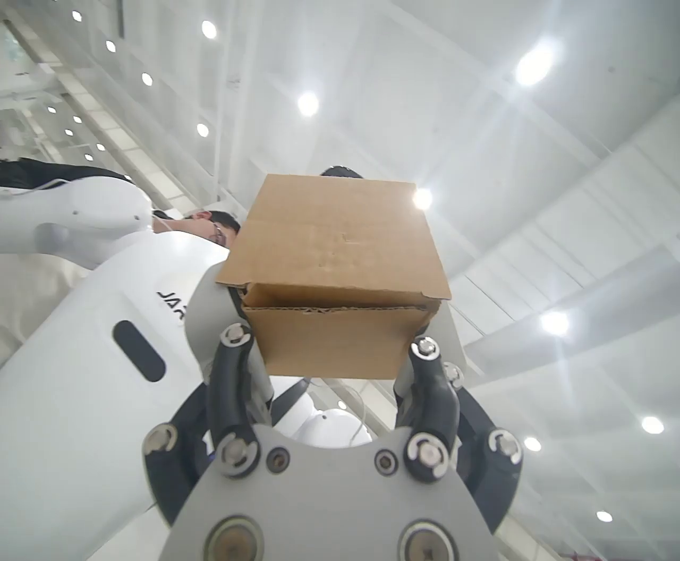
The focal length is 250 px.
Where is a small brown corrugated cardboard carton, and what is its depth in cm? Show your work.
Pixel: (336, 269)
Edges: (220, 271), (447, 283)
Apparent span = √((447 − 220)² + (283 − 271)²) = 227 px
Physical span ≈ 8.5 cm
Depth = focal length × physical span ÷ apparent span = 250 × 8.5 ÷ 227 = 9.4 cm
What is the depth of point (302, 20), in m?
4.17
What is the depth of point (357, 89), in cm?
456.0
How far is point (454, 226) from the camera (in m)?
5.05
